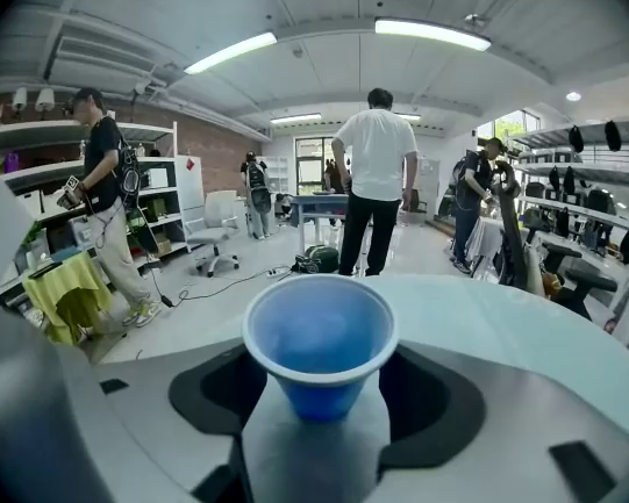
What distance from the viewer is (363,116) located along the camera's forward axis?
1.056 meters

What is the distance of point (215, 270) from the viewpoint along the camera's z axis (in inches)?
79.50

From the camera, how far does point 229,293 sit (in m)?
1.564

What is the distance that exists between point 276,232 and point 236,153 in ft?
9.353

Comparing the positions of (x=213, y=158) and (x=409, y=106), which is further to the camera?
(x=213, y=158)

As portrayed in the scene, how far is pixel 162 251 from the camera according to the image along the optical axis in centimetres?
202.2

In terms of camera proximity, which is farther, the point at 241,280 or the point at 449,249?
the point at 449,249

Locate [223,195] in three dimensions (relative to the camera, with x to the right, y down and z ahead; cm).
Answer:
(-118.1, -72.2, 210.3)

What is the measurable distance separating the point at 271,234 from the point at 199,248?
56.11 inches

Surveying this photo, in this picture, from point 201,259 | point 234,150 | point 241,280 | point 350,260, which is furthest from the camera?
point 234,150

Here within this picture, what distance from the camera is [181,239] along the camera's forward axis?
2.569 m

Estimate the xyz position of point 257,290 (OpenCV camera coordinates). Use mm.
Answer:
(-539, 372, 1604)

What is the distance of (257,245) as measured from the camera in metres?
2.934

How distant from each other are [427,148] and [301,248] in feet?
16.572

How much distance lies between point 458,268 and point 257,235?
3363 millimetres

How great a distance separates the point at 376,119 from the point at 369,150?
239 mm

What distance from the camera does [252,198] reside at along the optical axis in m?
2.961

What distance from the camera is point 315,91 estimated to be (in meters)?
2.872

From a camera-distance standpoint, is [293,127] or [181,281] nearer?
[181,281]

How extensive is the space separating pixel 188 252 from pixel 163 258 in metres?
0.440

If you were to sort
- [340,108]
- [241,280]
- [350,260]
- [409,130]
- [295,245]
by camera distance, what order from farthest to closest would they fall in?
[340,108]
[295,245]
[241,280]
[350,260]
[409,130]

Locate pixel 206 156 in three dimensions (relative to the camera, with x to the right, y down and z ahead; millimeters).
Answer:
(-2513, -2193, 3440)

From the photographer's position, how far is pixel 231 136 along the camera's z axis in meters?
4.126
